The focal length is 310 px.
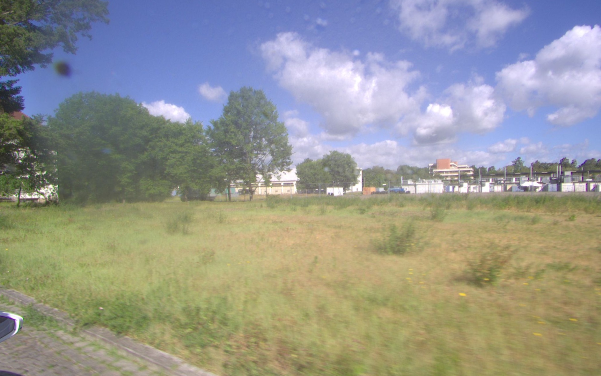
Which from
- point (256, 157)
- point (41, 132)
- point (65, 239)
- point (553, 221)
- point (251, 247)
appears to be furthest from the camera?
point (256, 157)

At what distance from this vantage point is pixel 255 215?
56.5 ft

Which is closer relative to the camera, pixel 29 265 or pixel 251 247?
pixel 29 265

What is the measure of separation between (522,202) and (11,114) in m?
35.5

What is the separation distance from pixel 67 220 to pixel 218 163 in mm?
17669

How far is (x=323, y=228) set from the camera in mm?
11922

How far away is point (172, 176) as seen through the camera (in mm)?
42101

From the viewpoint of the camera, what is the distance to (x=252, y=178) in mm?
30589

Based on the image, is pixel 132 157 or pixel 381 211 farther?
pixel 132 157

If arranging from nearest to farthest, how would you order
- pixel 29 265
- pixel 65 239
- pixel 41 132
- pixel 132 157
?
1. pixel 29 265
2. pixel 65 239
3. pixel 41 132
4. pixel 132 157

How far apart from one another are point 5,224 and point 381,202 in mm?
21277

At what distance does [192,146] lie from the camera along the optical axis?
3873cm

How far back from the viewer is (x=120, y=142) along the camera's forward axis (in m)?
37.3

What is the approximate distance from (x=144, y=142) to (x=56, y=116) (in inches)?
811

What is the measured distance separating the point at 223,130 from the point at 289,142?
920cm

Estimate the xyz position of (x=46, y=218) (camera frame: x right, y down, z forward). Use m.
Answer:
(-12.62, 1.47, 15.52)

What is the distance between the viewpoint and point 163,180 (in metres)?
38.3

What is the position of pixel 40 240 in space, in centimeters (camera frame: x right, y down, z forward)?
(-778, 150, 931)

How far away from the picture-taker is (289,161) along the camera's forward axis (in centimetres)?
3095

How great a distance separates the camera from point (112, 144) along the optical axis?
121 feet

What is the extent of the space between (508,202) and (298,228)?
15.0 metres

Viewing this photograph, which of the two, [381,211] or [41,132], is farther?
[41,132]

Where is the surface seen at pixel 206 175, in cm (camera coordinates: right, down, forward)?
(-1035, -132, 3456)
